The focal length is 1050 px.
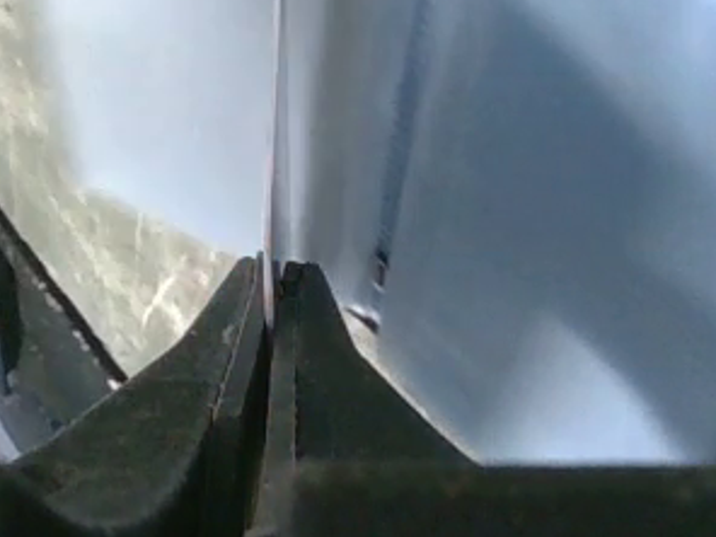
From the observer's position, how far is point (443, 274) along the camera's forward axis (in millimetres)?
170

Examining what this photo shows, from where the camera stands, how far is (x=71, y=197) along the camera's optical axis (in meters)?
0.33

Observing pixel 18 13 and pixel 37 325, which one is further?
pixel 37 325

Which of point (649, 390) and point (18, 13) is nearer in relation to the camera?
point (649, 390)

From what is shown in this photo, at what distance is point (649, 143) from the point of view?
12.8 cm

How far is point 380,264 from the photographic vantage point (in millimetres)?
184

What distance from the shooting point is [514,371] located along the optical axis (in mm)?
163

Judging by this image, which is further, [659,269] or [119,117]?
[119,117]

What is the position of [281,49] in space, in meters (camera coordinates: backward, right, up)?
(-0.164, -0.012, 0.035)

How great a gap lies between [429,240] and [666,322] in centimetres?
4.6

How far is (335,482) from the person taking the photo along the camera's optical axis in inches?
1.34

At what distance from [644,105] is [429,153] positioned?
43 mm

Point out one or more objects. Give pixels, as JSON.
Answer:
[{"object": "clear sleeves", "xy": [170, 10]}]

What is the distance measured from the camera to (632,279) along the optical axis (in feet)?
0.45

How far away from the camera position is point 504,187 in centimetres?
15.1

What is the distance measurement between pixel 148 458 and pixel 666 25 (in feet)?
0.25

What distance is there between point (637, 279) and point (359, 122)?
55 mm

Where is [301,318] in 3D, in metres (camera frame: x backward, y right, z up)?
(-0.118, -0.006, -0.005)
